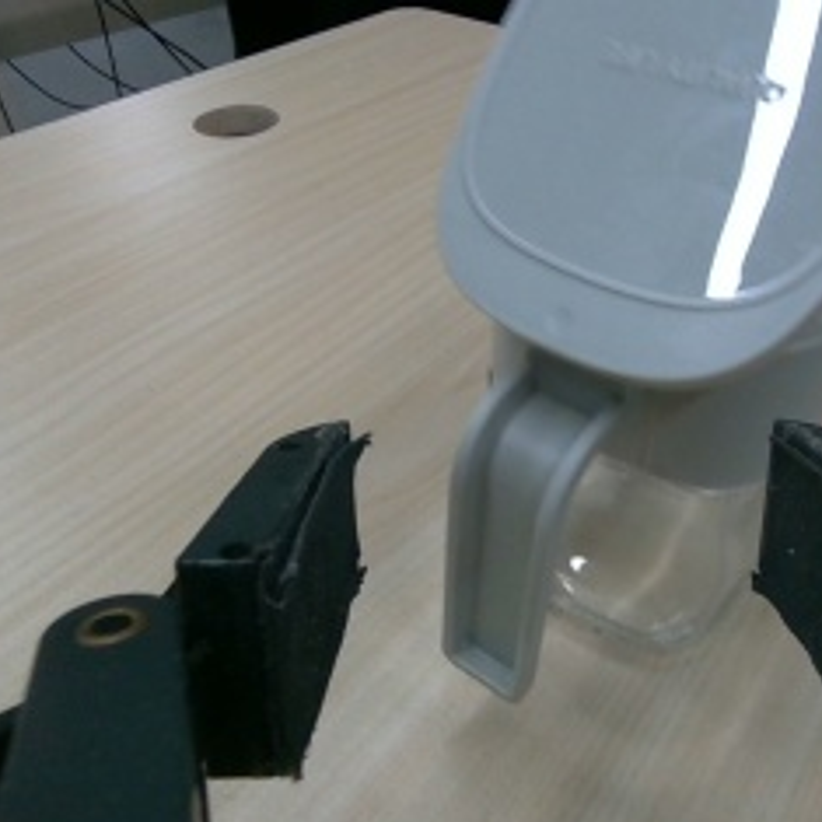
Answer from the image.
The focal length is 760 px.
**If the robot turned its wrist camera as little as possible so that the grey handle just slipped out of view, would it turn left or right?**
Left.

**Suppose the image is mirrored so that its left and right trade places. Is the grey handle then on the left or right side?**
Left.

